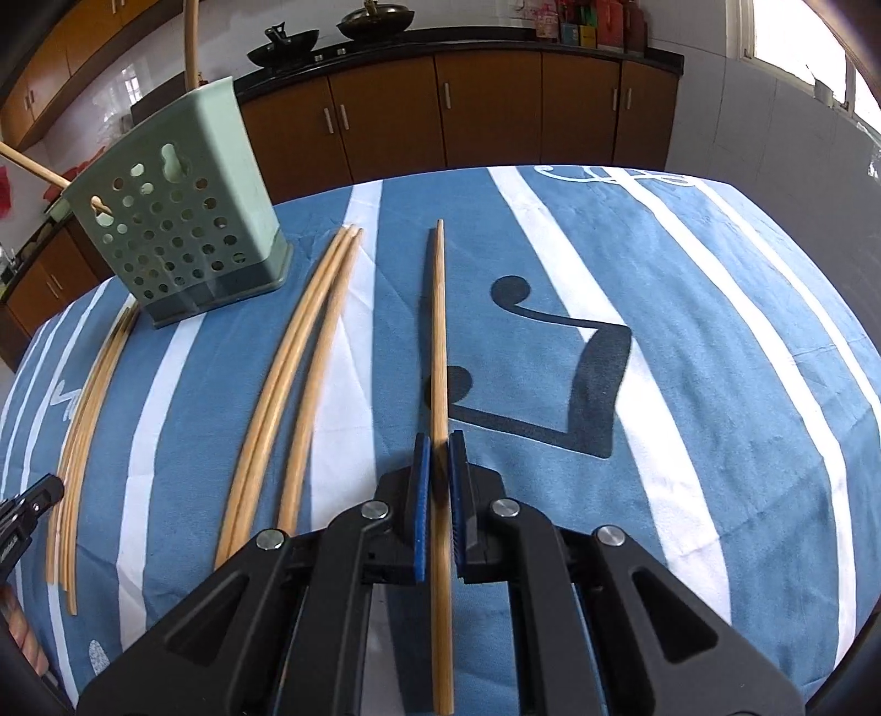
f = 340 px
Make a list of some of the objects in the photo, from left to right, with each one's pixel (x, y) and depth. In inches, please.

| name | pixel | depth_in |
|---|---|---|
| brown wooden cabinet | [294, 135] | 39.6 |
| brown wooden cabinet | [388, 113] | 40.4 |
| brown wooden cabinet | [490, 101] | 41.0 |
| brown wooden cabinet | [580, 93] | 39.9 |

